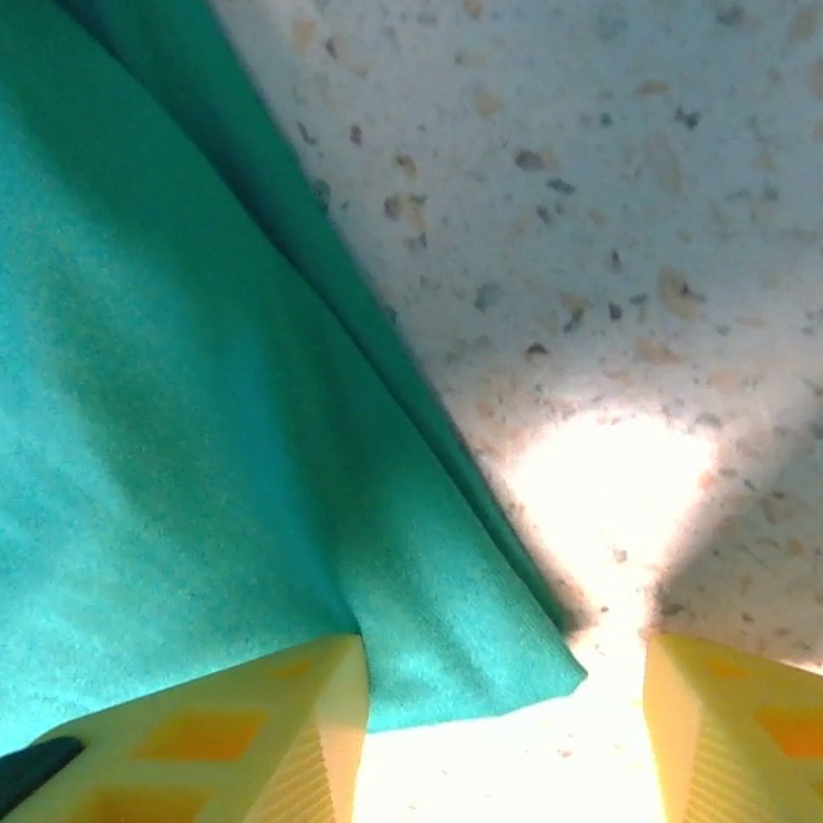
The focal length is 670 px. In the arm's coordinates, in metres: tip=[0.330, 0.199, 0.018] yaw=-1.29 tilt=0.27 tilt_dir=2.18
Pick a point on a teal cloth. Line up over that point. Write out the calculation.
Teal cloth: at (208, 470)
Where the gripper would land: (511, 646)
Gap right in the picture ≈ -0.040 m
Gap up in the picture ≈ 0.026 m
Picture right, in the arm's axes = (cos(yaw), sin(yaw)) = (cos(-1.29), sin(-1.29)) = (0.277, -0.961)
Picture up, in the arm's axes = (-sin(yaw), cos(yaw)) = (0.961, 0.277)
Move = gap right * picture right + gap up * picture up = -0.040 * (0.277, -0.961) + 0.026 * (0.961, 0.277) = (0.014, 0.046) m
Target = tip + move = (0.330, 0.199) + (0.014, 0.046) = (0.344, 0.245) m
Length of the move = sqrt(0.014^2 + 0.046^2) = 0.048 m
Lined up before moving (within 0.02 m)? 0.048 >= 0.02, so no
